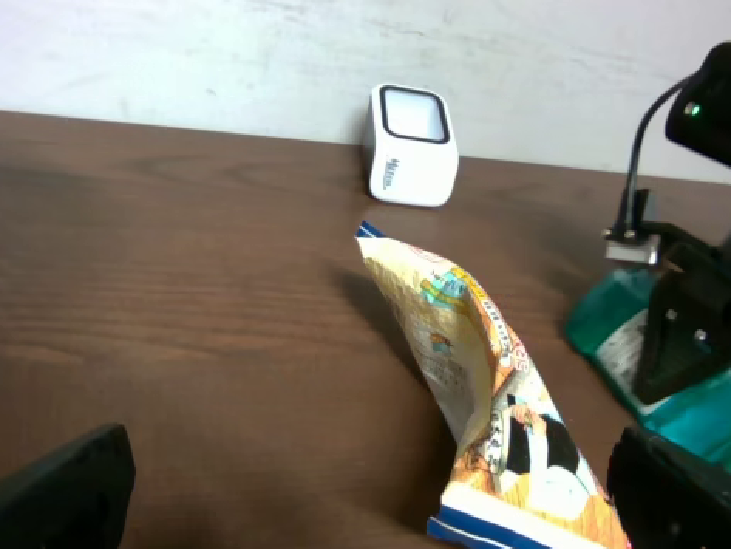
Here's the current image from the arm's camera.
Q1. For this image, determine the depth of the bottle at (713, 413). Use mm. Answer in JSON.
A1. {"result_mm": 297}

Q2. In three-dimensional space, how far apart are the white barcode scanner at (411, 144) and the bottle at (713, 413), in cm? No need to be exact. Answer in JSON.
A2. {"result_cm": 33}

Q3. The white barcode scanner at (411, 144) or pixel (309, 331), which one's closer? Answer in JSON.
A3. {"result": "pixel (309, 331)"}

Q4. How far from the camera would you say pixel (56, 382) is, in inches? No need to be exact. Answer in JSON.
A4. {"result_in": 11}

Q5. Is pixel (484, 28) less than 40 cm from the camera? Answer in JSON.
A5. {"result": false}

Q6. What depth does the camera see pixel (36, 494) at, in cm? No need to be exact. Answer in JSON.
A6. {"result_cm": 7}

